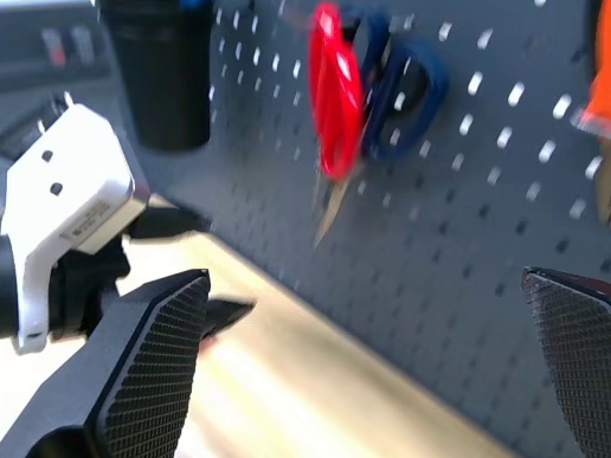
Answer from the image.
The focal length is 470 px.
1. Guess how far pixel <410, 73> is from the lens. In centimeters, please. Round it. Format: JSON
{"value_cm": 25}
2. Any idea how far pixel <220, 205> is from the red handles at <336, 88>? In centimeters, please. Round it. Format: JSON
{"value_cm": 28}
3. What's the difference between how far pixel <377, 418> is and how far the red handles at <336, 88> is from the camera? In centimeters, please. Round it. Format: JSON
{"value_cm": 10}
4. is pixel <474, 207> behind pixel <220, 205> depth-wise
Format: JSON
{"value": false}
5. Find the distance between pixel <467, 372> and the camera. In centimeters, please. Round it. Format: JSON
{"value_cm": 33}
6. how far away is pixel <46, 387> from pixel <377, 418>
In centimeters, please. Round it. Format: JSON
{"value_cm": 33}
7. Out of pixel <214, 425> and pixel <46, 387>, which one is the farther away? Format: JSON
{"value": "pixel <214, 425>"}
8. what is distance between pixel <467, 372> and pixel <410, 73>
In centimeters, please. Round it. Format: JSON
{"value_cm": 21}
